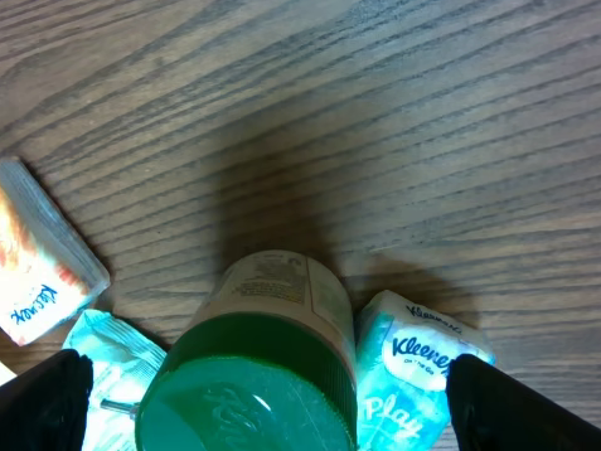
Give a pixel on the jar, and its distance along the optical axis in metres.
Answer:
(256, 376), 0.104 metres

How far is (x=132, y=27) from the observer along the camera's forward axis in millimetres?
167

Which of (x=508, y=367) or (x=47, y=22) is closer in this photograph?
(x=47, y=22)

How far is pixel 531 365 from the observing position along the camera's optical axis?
0.194m

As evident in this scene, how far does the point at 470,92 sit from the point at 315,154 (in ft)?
0.214

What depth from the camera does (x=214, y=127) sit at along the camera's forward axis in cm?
17.6

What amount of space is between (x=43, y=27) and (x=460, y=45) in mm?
175

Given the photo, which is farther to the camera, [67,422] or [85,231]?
[85,231]

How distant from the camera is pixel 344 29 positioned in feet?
0.527

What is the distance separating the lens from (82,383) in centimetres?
8.8

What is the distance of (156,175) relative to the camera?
18.4 cm

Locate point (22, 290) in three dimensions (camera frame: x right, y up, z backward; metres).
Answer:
(-0.123, -0.029, -0.173)

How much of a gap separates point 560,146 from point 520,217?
1.22 inches

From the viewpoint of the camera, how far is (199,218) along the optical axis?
188 millimetres

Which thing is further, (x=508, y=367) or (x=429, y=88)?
(x=508, y=367)

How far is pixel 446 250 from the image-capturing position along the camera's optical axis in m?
0.182

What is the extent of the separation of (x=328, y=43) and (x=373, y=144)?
0.044 meters

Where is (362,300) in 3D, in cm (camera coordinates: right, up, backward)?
(2.8, -3.5, -19.2)
